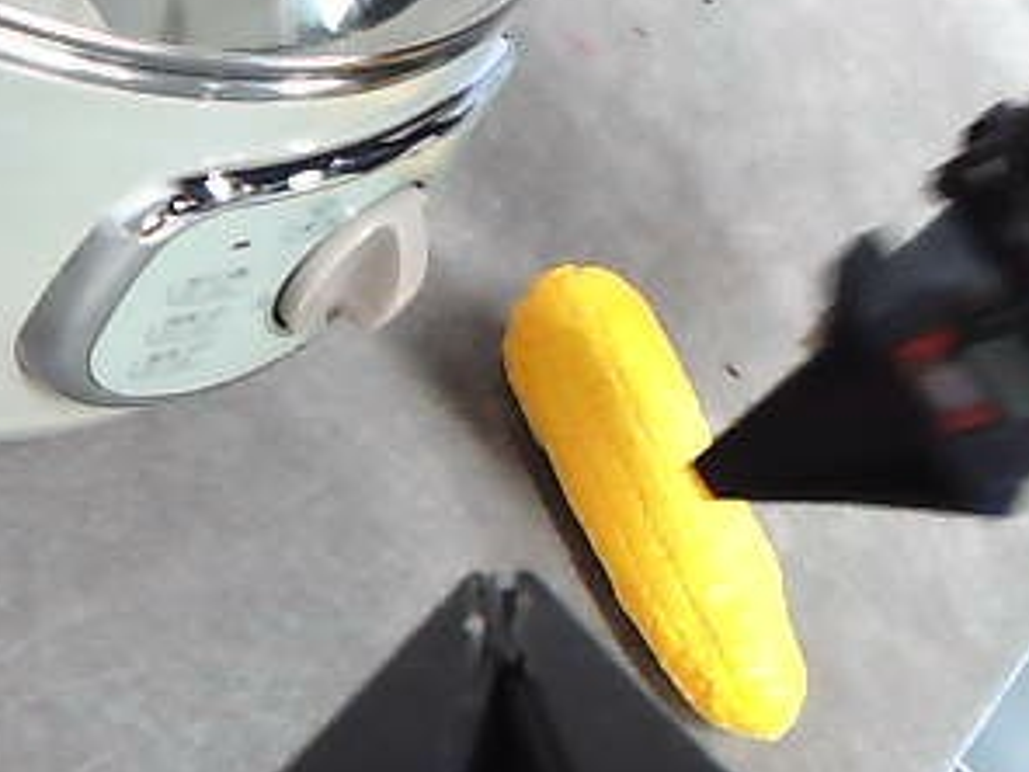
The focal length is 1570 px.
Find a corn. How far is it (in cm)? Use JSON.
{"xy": [592, 366], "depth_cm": 42.4}
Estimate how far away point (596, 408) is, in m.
0.421
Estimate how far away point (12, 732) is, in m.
0.322
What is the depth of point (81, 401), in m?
0.314
